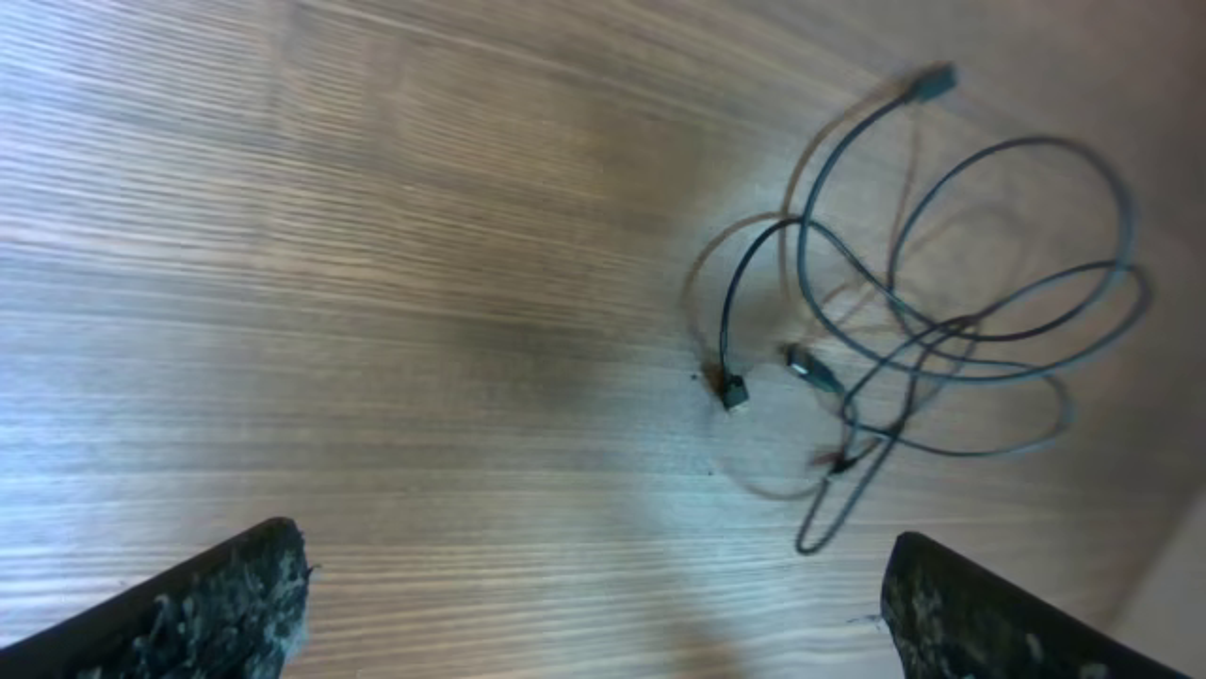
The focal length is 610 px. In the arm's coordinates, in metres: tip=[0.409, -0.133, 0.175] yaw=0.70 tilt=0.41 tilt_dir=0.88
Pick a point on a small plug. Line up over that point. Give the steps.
Small plug: at (935, 82)
Spot straight below the gripper: (427, 266)
Gap right in the image ≈ 0.266 m
Gap up in the image ≈ 0.075 m
Image right, in the arm's axes = (cos(yaw), sin(yaw)) = (cos(0.70), sin(0.70)) = (0.765, 0.644)
Image up, in the arm's axes = (-sin(yaw), cos(yaw)) = (-0.644, 0.765)
Move = gap right × image right + gap up × image up = 0.266 × (0.765, 0.644) + 0.075 × (-0.644, 0.765) = (0.155, 0.229) m
Target = tip + move = (0.409, -0.133) + (0.155, 0.229) = (0.564, 0.096) m
Length of the move = √(0.155² + 0.229²) = 0.277 m
Lined up before the move (within 0.02 m)? 0.277 ≥ 0.02, so no
